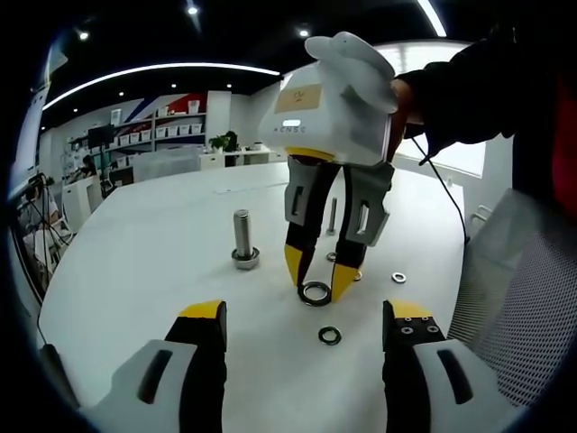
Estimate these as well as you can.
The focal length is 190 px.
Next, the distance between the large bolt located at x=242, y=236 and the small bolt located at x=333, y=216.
I'd say 153 millimeters.
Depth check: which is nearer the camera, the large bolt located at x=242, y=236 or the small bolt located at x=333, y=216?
The large bolt is in front.
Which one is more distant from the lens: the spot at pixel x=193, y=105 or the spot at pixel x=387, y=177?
The spot at pixel x=193, y=105, I'd say.
